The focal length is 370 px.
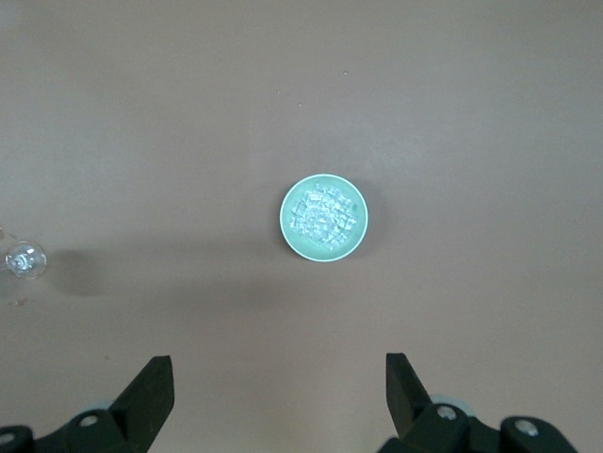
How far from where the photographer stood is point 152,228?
2.053 ft

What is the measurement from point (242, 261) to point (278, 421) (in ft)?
0.99

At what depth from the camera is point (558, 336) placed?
2.051 feet

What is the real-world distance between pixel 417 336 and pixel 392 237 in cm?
18.1

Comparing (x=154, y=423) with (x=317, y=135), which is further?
(x=317, y=135)

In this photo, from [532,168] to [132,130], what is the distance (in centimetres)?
66.6

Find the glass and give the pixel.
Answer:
(24, 259)

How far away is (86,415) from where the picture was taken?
0.342ft

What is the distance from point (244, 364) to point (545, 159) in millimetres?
617

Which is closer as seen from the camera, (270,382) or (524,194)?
(524,194)

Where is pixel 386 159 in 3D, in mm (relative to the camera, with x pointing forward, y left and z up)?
(600, -137, 112)

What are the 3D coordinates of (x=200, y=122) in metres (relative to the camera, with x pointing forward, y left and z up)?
(0.602, 0.171, 0.175)

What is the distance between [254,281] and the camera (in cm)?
63.1

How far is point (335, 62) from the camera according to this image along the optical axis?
58.5 centimetres

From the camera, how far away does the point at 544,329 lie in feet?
2.05

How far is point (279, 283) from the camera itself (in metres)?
0.63

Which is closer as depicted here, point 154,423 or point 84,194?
point 154,423

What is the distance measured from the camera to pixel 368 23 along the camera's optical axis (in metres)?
0.58
